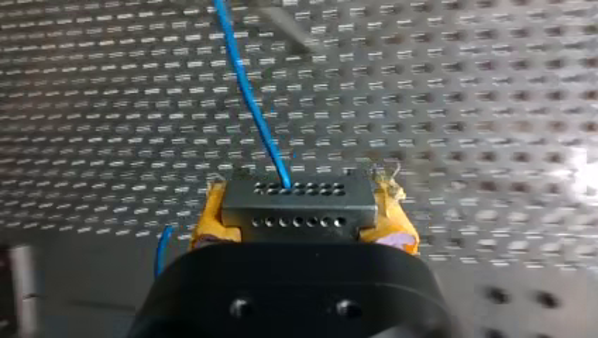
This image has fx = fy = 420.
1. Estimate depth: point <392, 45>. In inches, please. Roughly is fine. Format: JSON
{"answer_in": 12}
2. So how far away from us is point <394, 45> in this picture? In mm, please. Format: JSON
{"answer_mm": 309}
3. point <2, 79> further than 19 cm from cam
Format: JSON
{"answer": true}
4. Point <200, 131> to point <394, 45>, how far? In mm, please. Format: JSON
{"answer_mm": 169}
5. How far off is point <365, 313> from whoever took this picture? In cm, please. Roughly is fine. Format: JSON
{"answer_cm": 7}
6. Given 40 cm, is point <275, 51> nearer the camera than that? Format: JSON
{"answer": true}
